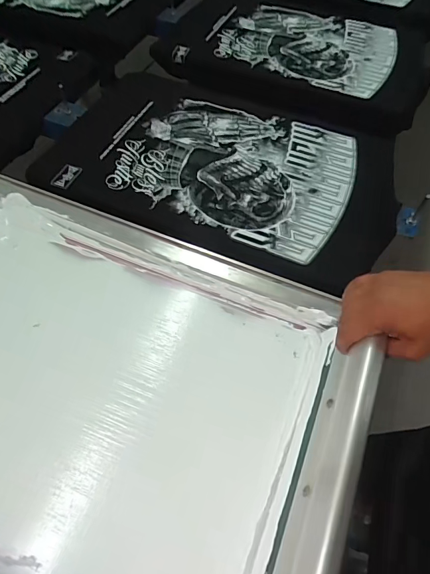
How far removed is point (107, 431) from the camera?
1.593ft

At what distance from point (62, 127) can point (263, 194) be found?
1.525 ft

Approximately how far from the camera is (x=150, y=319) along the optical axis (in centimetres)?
57.2

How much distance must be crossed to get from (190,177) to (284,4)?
72.4cm

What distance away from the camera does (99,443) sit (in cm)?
47.8

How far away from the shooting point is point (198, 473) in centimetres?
47.3

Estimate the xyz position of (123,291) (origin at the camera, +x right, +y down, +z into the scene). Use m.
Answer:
(-0.139, 0.008, 0.592)

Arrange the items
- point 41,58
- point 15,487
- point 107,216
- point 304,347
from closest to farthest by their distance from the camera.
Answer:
point 15,487
point 304,347
point 107,216
point 41,58

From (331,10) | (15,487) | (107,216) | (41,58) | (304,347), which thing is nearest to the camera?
(15,487)

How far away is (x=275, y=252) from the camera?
2.153 feet

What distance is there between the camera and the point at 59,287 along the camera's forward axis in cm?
59.3

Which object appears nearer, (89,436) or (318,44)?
(89,436)

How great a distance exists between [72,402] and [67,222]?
0.30m

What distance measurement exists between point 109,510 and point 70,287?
1.019 feet

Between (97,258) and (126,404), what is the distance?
0.25 meters

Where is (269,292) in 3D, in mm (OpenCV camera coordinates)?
(80, 8, 581)

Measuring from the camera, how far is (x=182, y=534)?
43.8 cm

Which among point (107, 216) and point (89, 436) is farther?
point (107, 216)

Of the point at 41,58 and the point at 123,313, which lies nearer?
the point at 123,313

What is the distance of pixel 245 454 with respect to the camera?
1.600ft

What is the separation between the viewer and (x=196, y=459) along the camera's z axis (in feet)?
1.58

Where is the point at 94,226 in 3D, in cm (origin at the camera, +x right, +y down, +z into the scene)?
(-19.3, -9.6, 62.8)

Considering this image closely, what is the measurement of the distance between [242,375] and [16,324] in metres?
0.33
